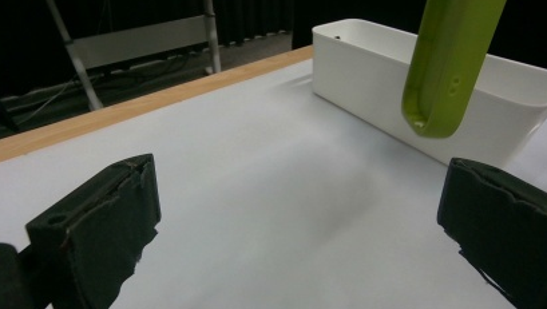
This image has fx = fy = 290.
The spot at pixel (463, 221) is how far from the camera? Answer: 8.3 cm, roughly.
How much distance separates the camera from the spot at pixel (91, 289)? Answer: 6.0 cm from the camera.
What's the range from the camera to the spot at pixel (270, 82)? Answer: 48.8 cm.
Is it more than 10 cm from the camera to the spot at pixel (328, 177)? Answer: yes
